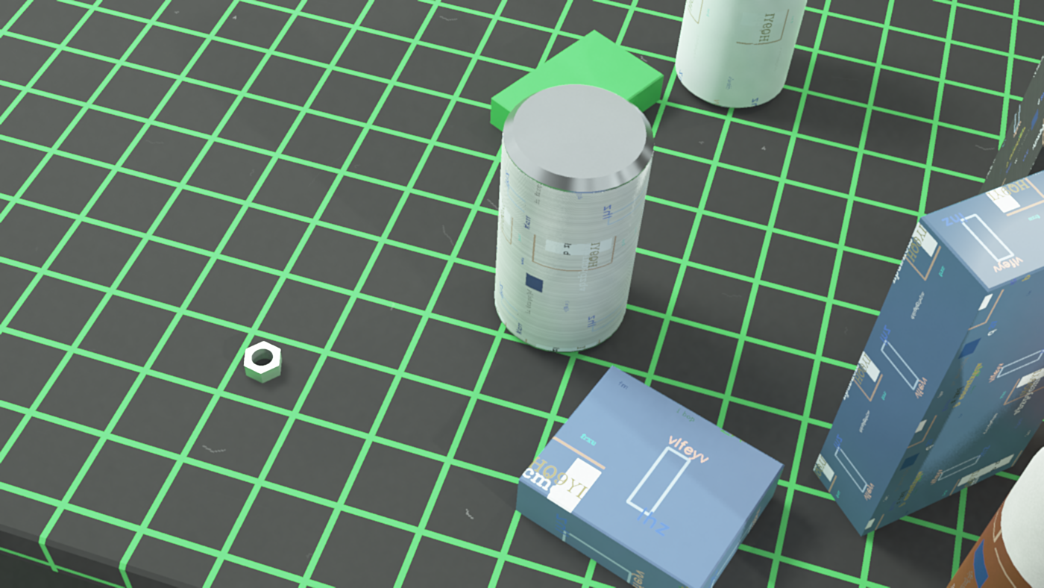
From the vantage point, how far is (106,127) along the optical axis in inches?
28.44

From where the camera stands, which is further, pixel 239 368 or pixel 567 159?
pixel 239 368

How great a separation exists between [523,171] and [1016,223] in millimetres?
198

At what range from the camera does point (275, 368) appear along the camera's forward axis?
2.028 feet

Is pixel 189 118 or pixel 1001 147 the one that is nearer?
pixel 1001 147

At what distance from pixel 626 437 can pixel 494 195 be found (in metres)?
0.182

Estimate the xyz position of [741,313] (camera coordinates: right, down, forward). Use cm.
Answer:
(11.1, 1.0, 66.1)

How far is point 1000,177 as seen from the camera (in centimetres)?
64.5

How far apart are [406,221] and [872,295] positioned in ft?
0.806

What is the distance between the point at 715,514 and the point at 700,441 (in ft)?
0.120

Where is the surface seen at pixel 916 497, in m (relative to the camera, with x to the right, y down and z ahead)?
(0.175, 0.090, 0.578)

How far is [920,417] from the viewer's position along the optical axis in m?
0.510

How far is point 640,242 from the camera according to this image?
688 millimetres

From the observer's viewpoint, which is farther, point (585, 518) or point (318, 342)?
point (318, 342)

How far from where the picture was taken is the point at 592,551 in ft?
1.854

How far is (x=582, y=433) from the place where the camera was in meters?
0.578

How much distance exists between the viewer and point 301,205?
693mm
